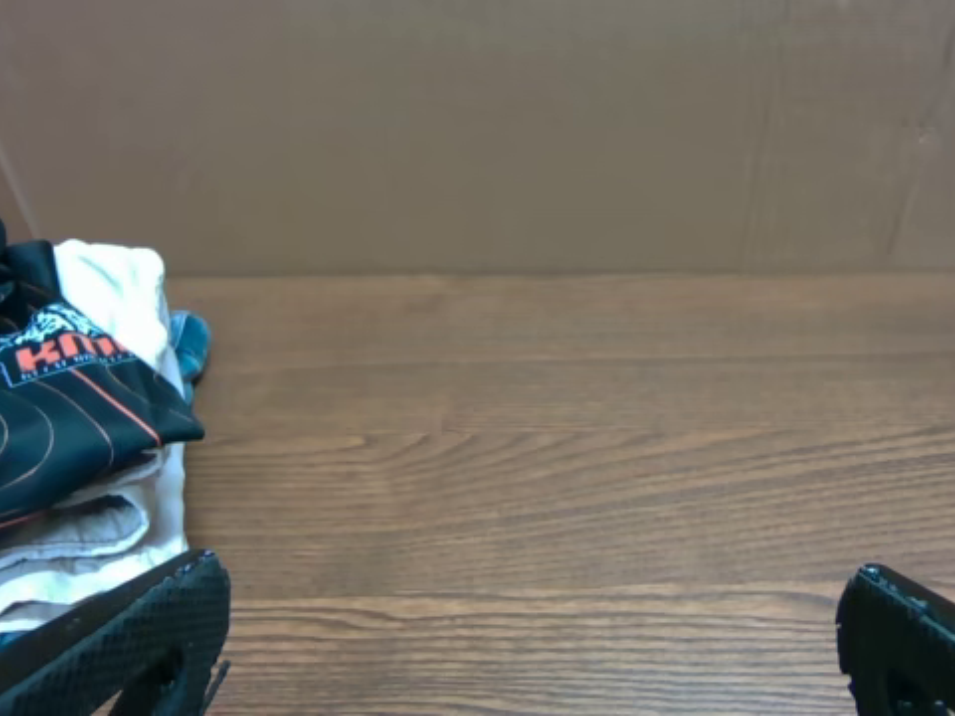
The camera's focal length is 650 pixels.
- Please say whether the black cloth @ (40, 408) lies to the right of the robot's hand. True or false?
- false
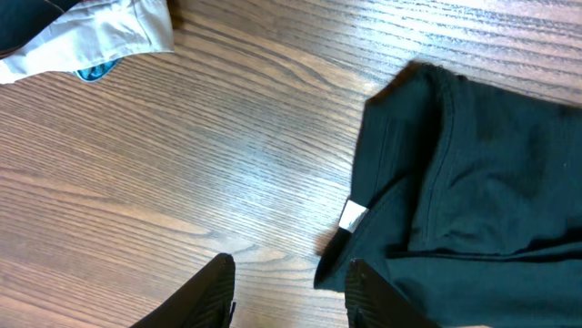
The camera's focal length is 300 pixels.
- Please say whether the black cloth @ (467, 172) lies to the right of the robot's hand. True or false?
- true
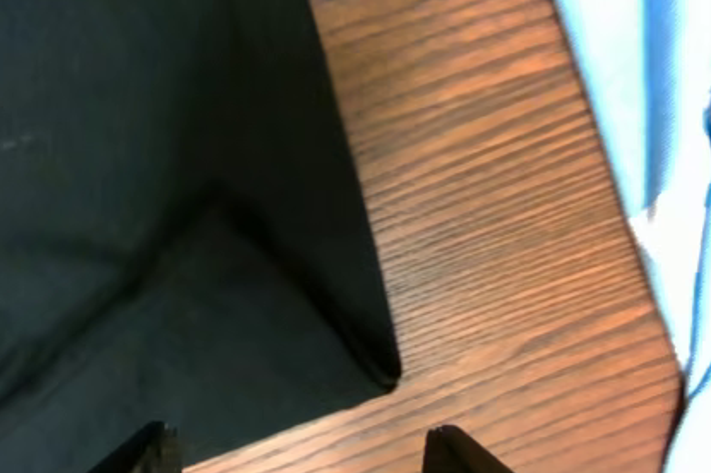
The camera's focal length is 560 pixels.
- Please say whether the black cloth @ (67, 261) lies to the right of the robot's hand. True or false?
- false
